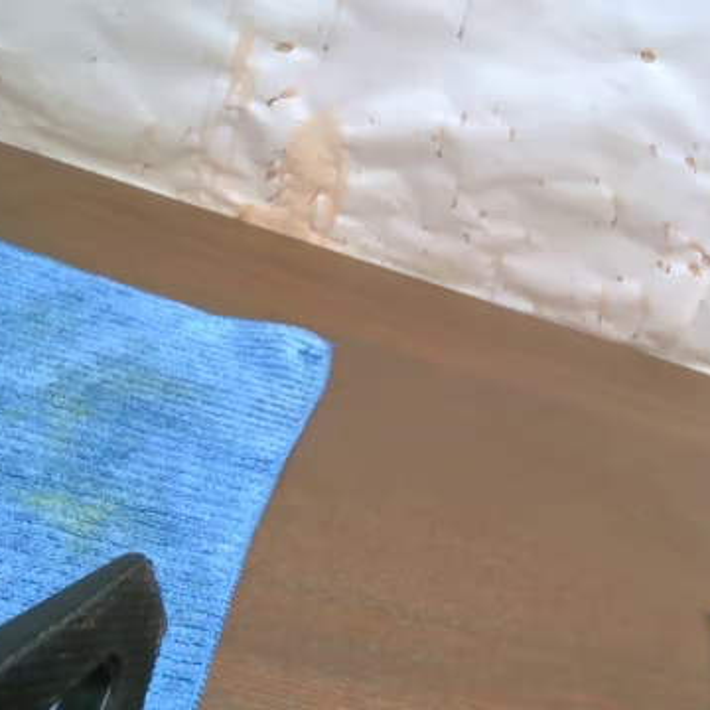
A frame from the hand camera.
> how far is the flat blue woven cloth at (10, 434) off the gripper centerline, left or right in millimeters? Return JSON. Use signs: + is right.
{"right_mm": -212}
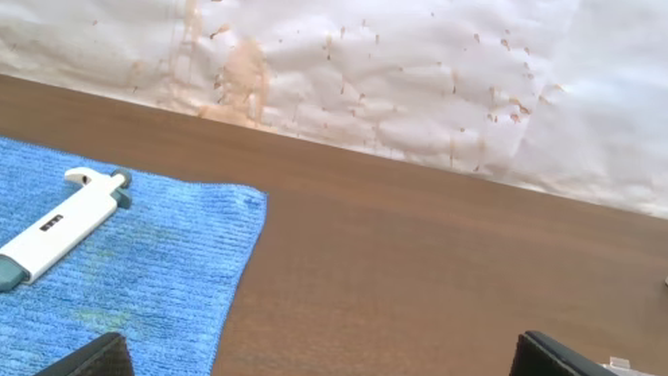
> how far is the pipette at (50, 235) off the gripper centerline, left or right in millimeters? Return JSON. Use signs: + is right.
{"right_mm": -204}
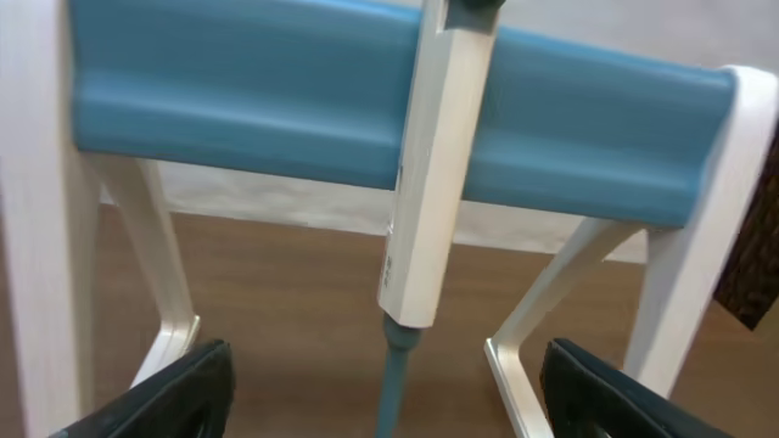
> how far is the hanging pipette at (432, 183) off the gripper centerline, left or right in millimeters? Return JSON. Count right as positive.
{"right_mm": 14}
